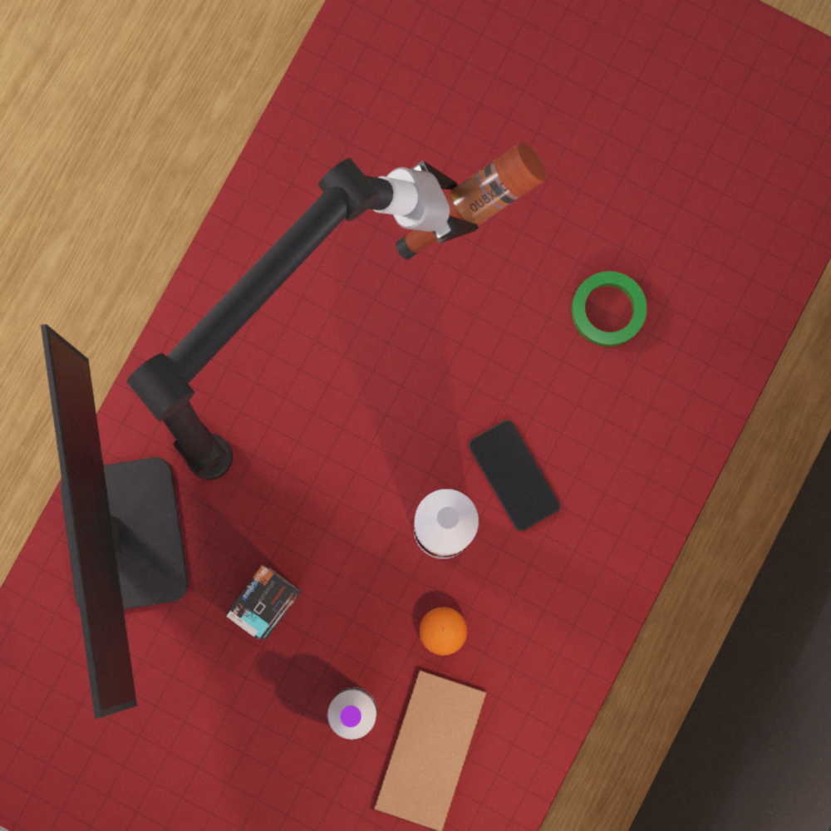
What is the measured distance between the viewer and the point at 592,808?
350.7 centimetres

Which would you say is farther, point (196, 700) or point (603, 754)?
point (603, 754)

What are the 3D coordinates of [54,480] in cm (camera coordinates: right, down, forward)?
(-71.8, 13.0, 357.2)

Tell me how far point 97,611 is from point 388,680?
1.750 ft

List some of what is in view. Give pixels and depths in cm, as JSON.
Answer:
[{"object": "box", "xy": [263, 602], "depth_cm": 253.8}]

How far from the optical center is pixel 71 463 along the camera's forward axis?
2.32 metres

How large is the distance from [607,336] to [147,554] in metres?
0.77

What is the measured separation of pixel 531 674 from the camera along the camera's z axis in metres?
2.69

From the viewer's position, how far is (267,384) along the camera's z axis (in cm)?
274.1

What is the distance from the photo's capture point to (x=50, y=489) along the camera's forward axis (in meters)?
3.57

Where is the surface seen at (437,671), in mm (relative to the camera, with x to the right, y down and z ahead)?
(33, 383, 2693)

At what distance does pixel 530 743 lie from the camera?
268.2 cm

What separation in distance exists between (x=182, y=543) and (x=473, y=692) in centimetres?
49.0

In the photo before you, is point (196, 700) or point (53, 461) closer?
point (196, 700)

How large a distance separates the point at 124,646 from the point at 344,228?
727 mm

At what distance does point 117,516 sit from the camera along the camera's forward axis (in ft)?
8.88

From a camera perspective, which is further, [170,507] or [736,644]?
[736,644]

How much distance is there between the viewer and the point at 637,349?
2751mm
